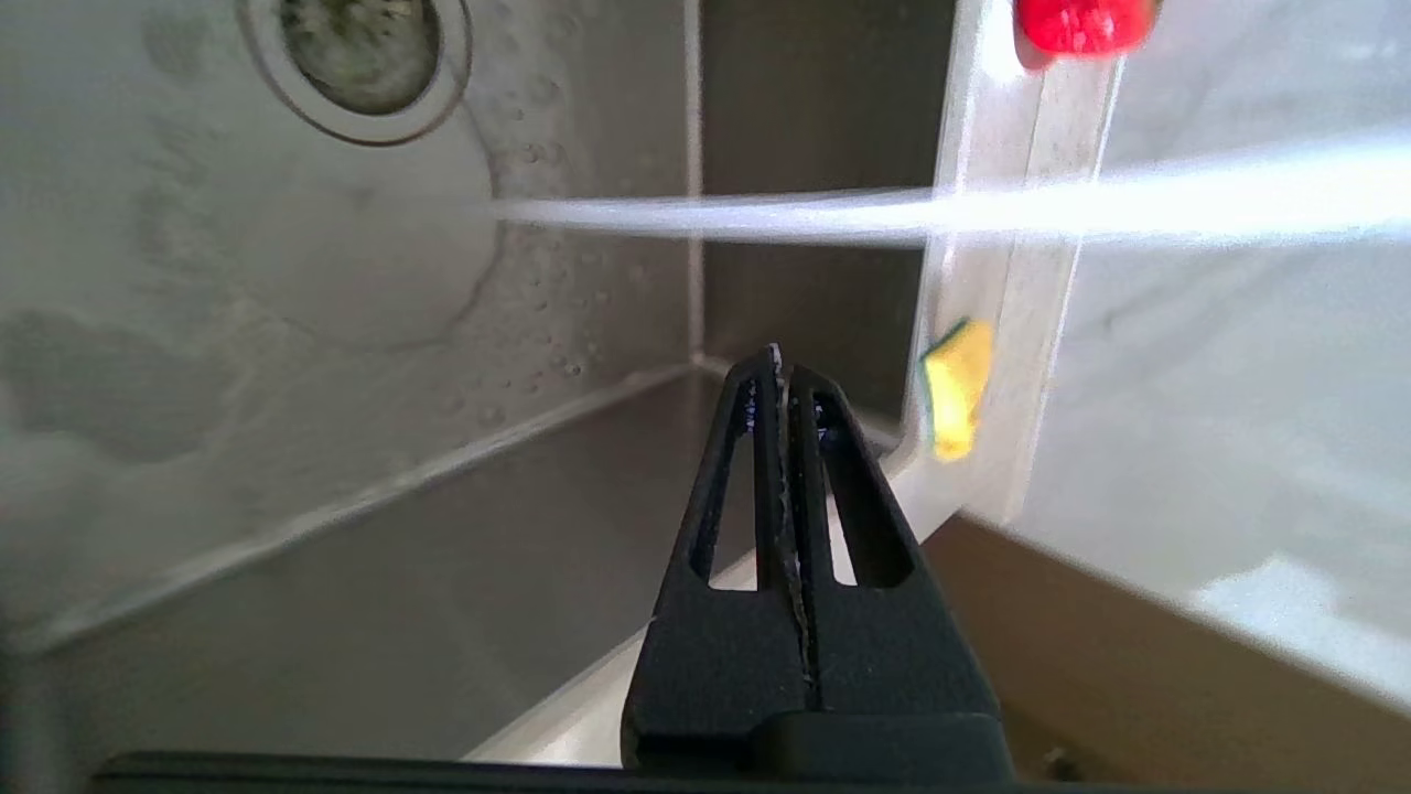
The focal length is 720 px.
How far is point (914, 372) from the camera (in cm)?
50.6
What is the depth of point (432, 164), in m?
0.411
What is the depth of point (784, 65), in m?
0.491
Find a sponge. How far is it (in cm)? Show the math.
Pixel: (955, 387)
Endpoints: (937, 459), (960, 318)
Span in the image = √((960 − 937)² + (459 − 318)²) = 143 px
Physical span ≈ 10.6 cm
Depth = focal length × physical span / span in the image = 720 × 10.6 / 143 = 53.4 cm
